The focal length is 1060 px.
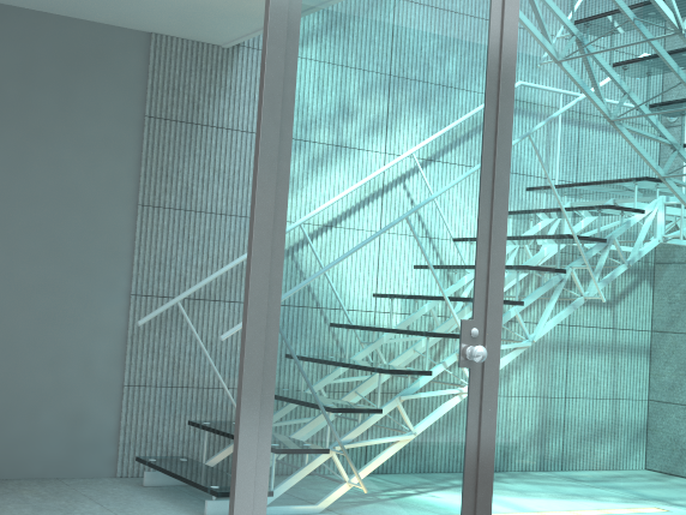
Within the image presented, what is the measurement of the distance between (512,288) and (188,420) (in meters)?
1.98

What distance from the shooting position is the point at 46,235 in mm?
4509

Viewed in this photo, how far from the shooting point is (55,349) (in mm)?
4532

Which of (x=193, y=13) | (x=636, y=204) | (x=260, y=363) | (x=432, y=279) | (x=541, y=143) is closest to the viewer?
(x=260, y=363)

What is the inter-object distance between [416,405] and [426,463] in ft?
0.57

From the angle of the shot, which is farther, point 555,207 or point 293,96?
point 555,207

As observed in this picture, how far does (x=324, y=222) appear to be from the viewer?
2943 mm

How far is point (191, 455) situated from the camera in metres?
4.86

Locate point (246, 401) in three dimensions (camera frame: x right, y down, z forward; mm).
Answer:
(-255, 379, 2799)

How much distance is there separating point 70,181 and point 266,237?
6.60 ft

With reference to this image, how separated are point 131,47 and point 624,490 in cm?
278

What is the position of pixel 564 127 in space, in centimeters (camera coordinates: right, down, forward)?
(70, -41, 341)

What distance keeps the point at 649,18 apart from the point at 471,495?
1689 millimetres

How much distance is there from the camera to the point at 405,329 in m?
3.09

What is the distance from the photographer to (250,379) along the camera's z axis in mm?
2805

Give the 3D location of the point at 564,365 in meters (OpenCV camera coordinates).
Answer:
(0.69, 0.34, 3.40)

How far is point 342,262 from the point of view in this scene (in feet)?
9.75

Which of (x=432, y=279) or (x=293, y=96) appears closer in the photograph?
(x=293, y=96)

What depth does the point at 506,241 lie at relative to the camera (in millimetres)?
3282

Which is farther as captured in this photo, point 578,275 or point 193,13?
point 193,13

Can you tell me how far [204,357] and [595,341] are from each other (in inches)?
80.3

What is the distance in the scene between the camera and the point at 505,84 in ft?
10.7

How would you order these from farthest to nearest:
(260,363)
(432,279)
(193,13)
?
(193,13), (432,279), (260,363)
